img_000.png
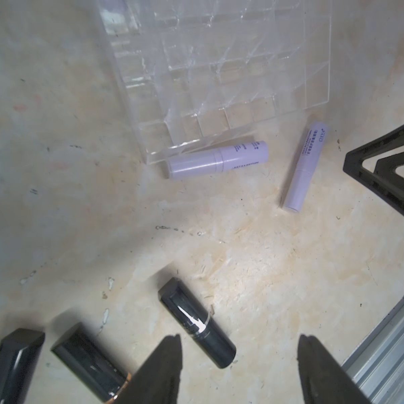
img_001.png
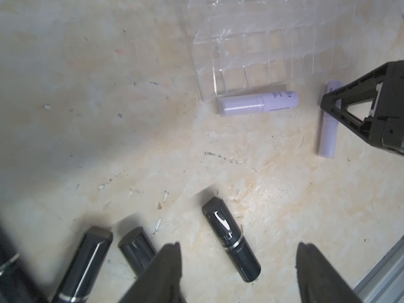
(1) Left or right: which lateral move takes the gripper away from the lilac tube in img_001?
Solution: Left
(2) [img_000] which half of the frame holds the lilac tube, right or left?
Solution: Right
